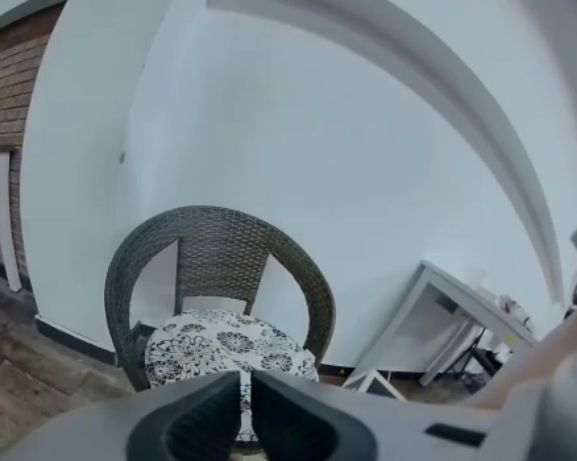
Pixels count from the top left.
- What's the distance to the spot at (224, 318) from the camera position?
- 49.5 centimetres.
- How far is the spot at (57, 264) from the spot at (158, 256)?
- 34.9 centimetres.
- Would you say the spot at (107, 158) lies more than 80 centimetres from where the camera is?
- Nope.
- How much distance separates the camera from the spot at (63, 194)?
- 33.1 centimetres.
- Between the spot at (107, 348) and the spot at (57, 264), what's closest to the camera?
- The spot at (57, 264).
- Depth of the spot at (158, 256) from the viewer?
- 57.3 centimetres.
